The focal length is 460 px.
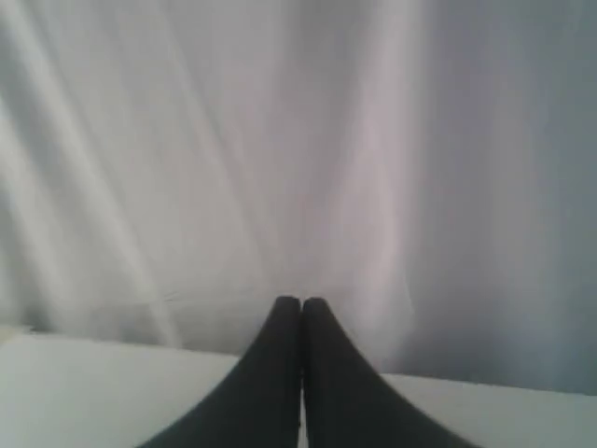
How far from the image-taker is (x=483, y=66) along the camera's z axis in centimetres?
48.5

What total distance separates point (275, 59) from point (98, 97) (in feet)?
0.96

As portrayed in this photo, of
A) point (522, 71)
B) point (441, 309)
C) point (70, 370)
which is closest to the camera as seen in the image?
point (522, 71)

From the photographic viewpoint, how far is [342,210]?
2.110 feet

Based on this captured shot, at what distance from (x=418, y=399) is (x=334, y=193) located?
293 mm

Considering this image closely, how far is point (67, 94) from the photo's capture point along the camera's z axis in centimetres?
69.9

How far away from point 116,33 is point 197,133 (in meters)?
0.17

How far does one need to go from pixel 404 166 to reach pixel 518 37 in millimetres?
185

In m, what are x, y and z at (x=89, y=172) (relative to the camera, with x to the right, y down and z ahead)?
(-0.350, -0.051, 0.778)

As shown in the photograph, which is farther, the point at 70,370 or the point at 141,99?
the point at 70,370

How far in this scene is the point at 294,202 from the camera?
2.190 ft

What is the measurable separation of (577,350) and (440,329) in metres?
0.17

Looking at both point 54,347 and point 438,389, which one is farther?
point 54,347

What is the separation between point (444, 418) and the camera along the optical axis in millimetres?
574

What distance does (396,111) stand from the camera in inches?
21.41

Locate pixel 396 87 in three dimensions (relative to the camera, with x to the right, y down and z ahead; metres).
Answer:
(0.114, -0.133, 0.530)

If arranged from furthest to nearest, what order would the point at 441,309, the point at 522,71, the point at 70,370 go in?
the point at 70,370 > the point at 441,309 > the point at 522,71

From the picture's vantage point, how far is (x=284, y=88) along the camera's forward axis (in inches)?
22.88

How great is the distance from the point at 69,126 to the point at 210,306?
38.8cm

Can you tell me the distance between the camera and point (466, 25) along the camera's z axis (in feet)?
1.55

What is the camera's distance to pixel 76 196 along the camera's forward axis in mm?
820

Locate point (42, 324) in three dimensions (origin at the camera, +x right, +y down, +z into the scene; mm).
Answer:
(-590, 281, 1073)
